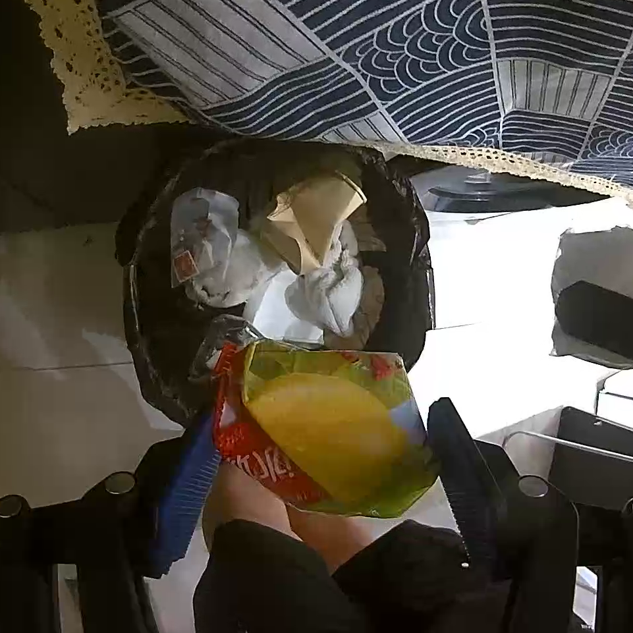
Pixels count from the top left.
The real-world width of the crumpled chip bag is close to 0.060 meters.
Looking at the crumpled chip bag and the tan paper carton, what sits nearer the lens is the crumpled chip bag.
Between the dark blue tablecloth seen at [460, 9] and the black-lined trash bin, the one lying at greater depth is the black-lined trash bin.
